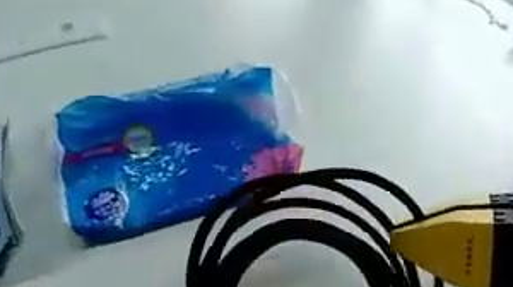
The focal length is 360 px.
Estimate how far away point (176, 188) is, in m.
0.189
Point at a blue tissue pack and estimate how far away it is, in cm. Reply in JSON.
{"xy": [149, 156], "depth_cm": 19.8}
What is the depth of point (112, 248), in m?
0.171
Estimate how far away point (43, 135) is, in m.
0.220
